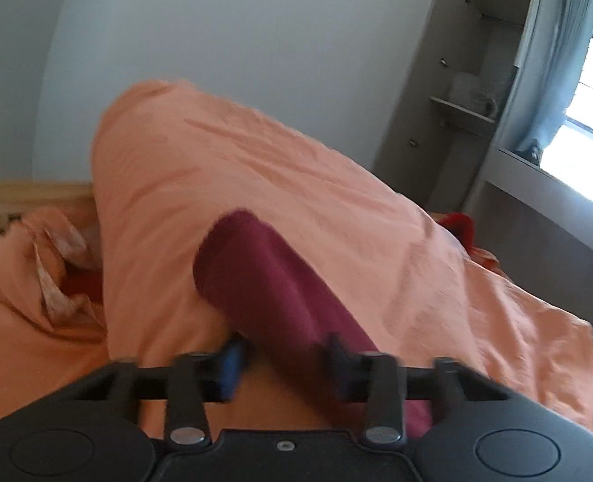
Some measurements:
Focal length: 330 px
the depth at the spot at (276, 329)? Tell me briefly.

The estimated depth of the spot at (276, 329) from the camera is 5.1 in.

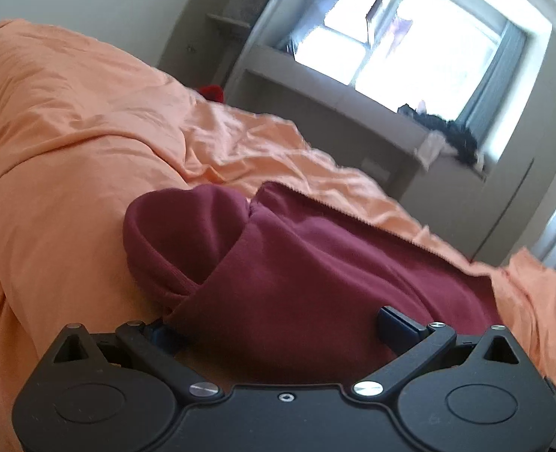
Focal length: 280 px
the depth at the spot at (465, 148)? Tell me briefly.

The estimated depth of the spot at (465, 148) from the camera is 57.6 in.

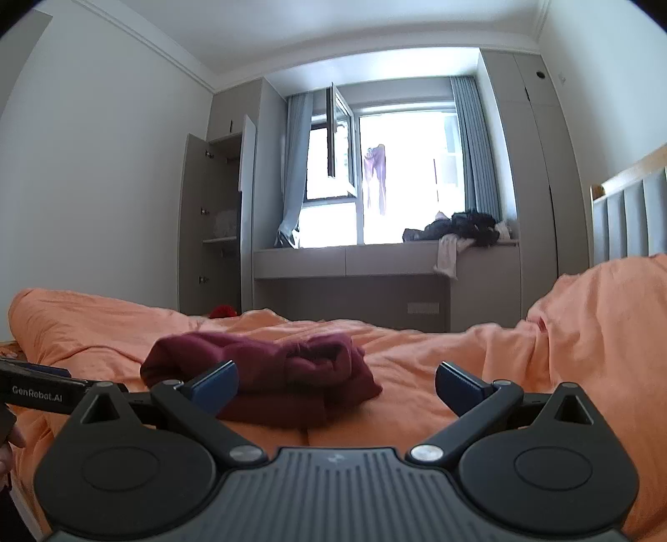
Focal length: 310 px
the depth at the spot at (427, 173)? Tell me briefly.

The estimated depth of the spot at (427, 173) from the camera is 102.9 in.

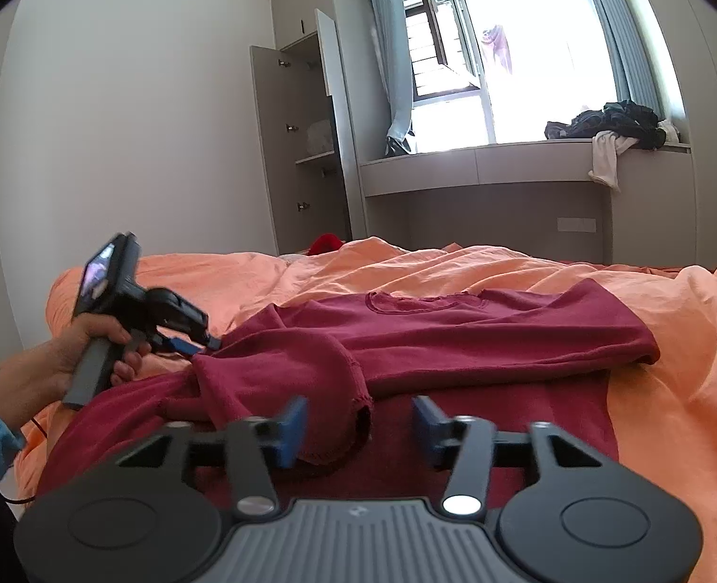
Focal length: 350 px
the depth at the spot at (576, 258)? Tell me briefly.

The estimated depth of the spot at (576, 258) from the camera is 72.8 in.

